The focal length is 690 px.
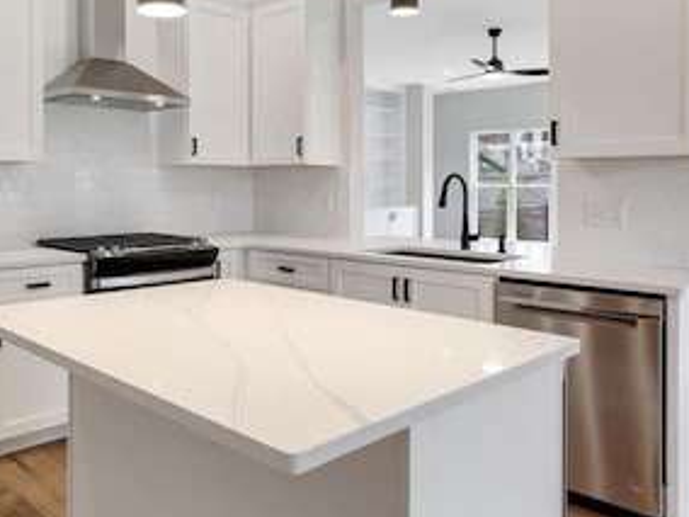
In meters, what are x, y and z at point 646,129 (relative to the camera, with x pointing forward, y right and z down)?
(2.85, 1.16, -0.52)

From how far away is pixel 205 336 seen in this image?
166 centimetres

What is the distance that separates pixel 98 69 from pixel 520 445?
2858mm

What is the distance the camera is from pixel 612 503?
2852 mm

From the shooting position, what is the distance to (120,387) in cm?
129

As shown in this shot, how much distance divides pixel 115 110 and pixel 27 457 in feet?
6.53

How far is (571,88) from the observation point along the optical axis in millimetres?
3014

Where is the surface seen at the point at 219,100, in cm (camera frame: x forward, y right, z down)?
(415, -79, -99)

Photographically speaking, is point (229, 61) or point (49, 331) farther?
point (229, 61)

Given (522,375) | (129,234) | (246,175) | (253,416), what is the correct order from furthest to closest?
(246,175) > (129,234) > (522,375) > (253,416)

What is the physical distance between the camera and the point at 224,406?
1.17 meters

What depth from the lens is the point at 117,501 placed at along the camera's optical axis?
1833mm

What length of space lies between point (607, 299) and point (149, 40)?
116 inches

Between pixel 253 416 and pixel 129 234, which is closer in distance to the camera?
pixel 253 416

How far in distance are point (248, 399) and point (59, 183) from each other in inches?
117

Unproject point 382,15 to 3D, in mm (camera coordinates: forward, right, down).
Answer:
(6278, 323, -2265)

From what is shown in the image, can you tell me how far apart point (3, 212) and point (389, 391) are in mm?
2937

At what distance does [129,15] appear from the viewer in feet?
13.0

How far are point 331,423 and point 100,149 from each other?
3265mm

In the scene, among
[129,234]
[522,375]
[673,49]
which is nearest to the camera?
[522,375]

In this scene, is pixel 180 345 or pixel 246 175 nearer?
pixel 180 345

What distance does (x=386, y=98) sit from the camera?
10.8 metres

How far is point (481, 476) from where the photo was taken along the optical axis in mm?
1479
